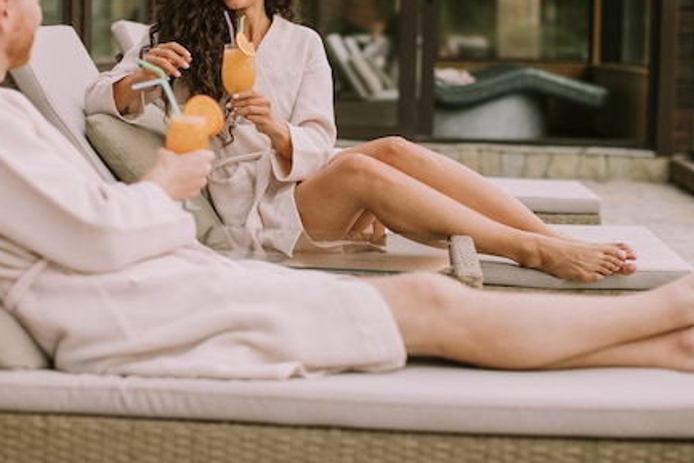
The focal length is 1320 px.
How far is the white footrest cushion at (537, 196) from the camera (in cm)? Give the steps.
Edges: (487, 178), (600, 210)
Actual size ≈ 37.6 cm
Size in the image = sqrt((600 - 487)^2 + (210 - 178)^2) = 117 px
Depth = focal length * actual size / size in the image = 1320 * 37.6 / 117 = 424.2 cm
